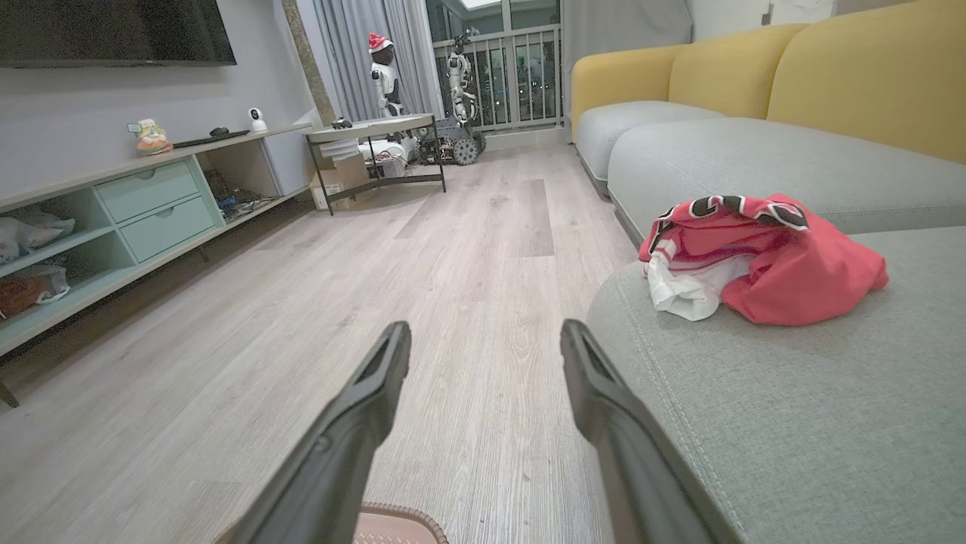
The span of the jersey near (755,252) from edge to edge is 4.4 inches.
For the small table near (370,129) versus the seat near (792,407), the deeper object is the small table.
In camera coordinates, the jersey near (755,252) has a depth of 14.2 inches.
